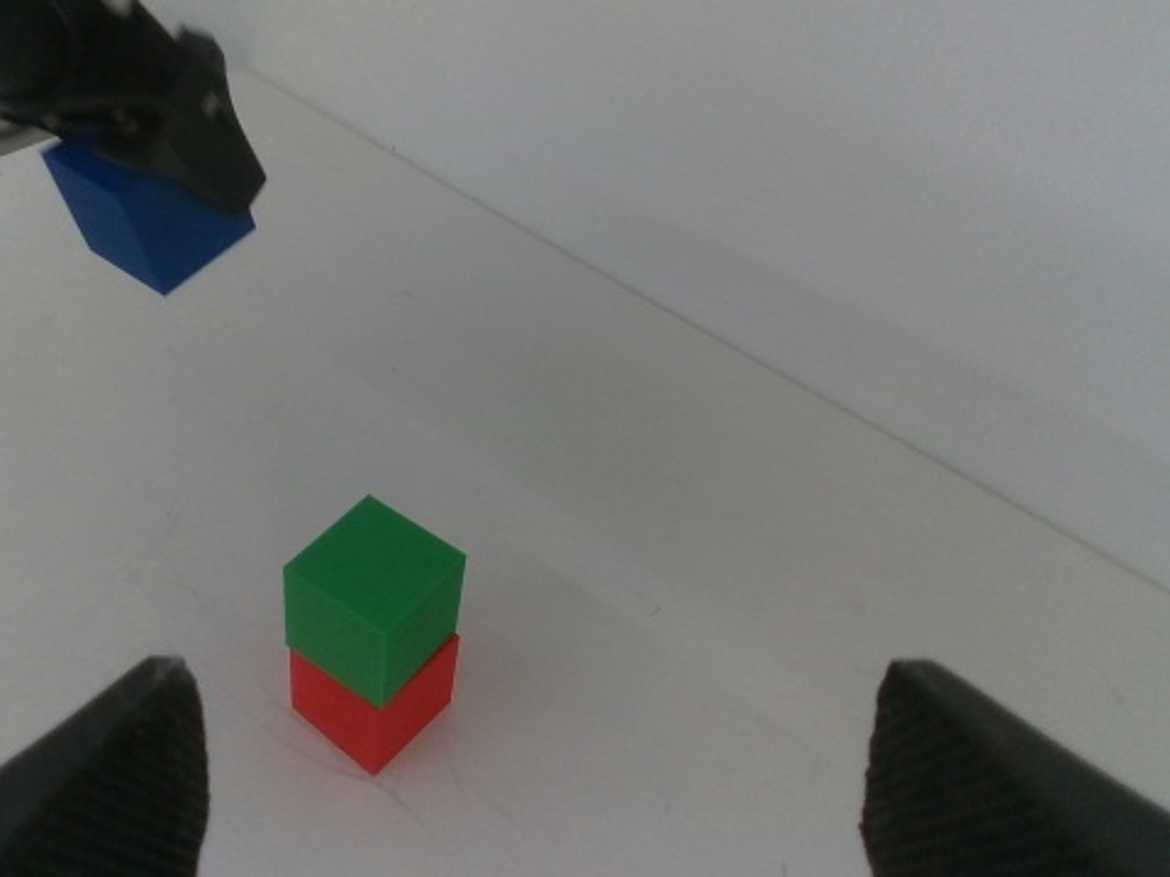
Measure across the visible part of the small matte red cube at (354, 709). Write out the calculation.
Real size ≈ 6.5 cm
Edges: (304, 715), (449, 700)
Apparent size = √((449 − 304)² + (715 − 700)²) = 146 px
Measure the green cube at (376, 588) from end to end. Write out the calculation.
Real size ≈ 6.9 cm
Edges: (322, 666), (420, 527)
Apparent size = √((420 − 322)² + (666 − 527)²) = 170 px
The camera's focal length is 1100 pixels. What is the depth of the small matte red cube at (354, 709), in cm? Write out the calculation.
Depth = focal length × real size / apparent size = 1100 × 6.5 / 146 = 49.0 cm
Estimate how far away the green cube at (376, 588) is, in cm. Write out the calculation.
Depth = focal length × real size / apparent size = 1100 × 6.9 / 170 = 44.6 cm
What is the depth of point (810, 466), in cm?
63.4
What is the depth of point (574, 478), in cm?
60.5
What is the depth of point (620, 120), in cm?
69.5
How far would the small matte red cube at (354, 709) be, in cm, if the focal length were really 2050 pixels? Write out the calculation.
Depth = focal length × real size / apparent size = 2050 × 6.5 / 146 = 91.3 cm
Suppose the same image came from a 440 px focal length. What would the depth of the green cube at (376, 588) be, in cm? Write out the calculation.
Depth = focal length × real size / apparent size = 440 × 6.9 / 170 = 17.9 cm
